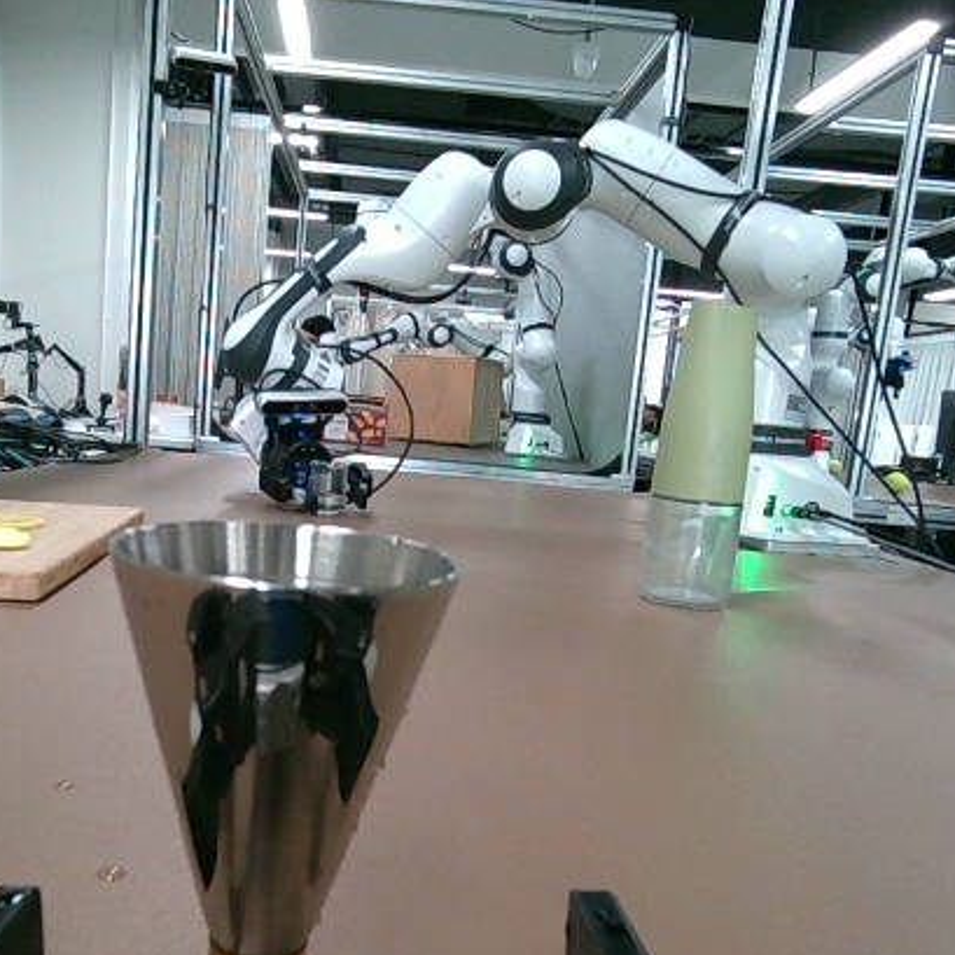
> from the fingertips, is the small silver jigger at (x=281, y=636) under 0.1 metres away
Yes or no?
yes
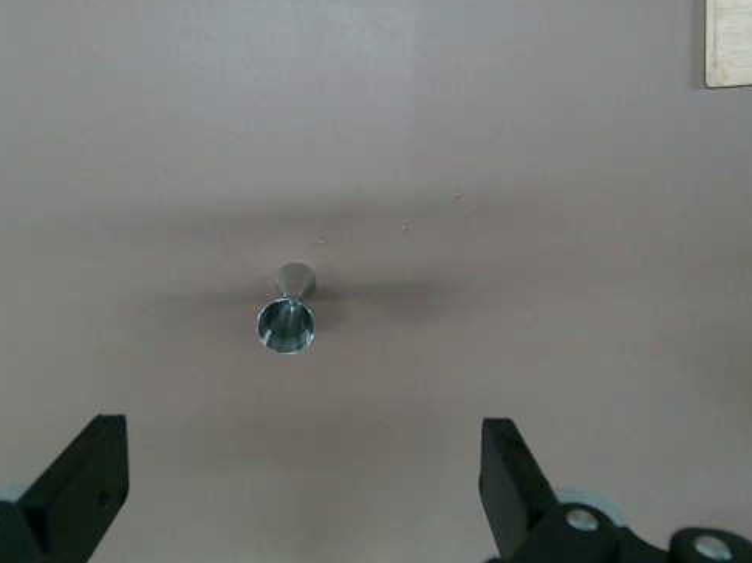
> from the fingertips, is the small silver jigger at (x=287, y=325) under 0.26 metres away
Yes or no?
no
